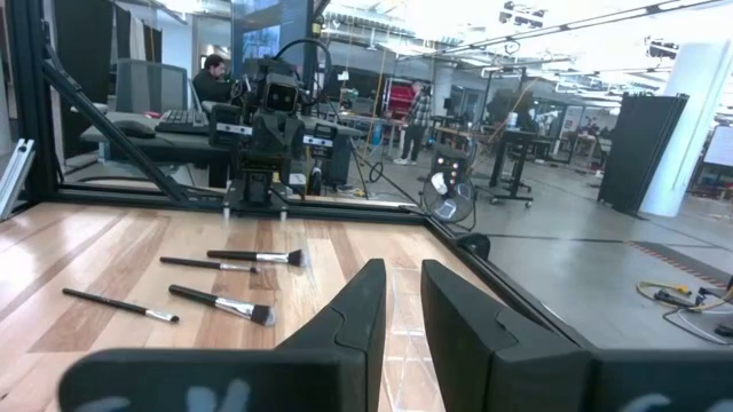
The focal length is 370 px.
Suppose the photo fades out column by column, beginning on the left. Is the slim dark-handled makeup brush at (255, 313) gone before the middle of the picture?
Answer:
yes
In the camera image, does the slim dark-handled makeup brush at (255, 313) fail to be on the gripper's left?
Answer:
no
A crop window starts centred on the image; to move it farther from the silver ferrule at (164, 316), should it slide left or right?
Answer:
right
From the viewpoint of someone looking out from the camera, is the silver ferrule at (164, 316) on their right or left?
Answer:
left
